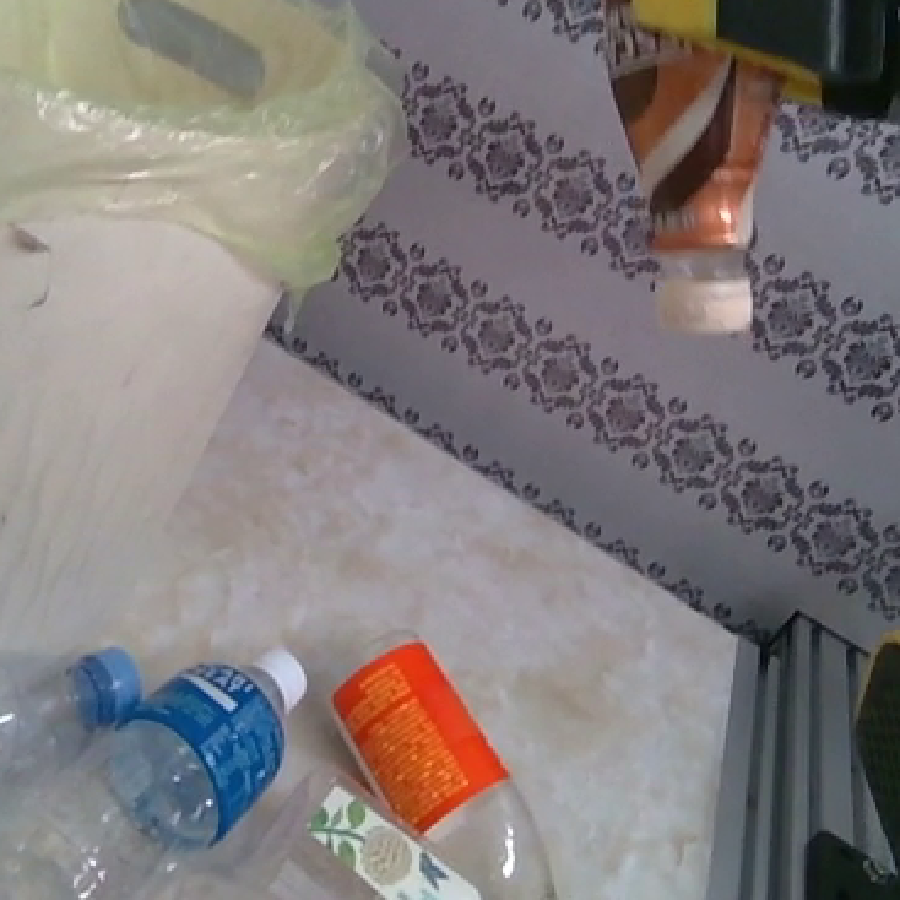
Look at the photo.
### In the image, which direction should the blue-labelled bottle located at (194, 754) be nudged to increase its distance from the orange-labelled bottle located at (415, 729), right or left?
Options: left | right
left

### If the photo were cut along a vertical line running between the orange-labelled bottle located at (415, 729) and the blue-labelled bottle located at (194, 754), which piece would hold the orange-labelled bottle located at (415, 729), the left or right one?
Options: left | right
right

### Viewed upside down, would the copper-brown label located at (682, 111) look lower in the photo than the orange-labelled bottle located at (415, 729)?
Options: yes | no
yes

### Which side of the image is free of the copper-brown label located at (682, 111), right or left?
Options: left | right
left

